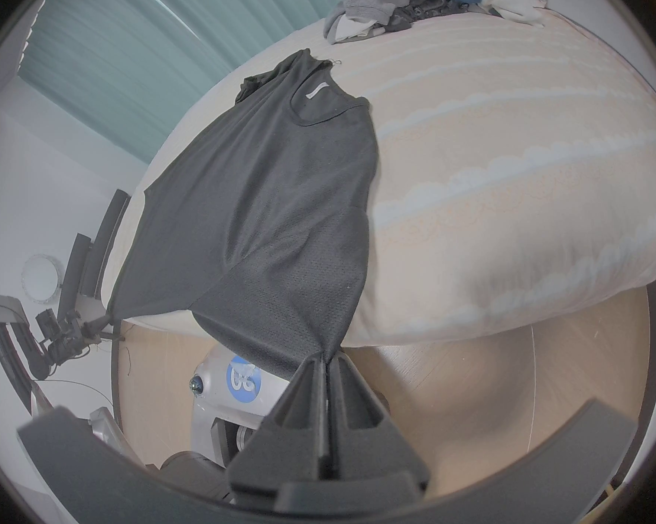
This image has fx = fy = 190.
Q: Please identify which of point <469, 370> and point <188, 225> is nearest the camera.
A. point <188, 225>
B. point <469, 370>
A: A
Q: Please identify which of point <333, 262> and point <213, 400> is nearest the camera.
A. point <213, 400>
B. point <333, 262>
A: B
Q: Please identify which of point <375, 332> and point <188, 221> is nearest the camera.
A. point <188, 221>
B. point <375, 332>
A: B
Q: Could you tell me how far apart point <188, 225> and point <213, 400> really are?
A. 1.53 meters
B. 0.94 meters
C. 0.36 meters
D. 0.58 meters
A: C
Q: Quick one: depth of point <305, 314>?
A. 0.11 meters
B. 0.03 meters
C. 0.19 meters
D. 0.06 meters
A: A
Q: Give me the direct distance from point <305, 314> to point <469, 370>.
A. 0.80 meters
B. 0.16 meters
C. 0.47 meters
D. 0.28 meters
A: C
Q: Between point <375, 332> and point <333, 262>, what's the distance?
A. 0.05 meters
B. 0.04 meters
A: A
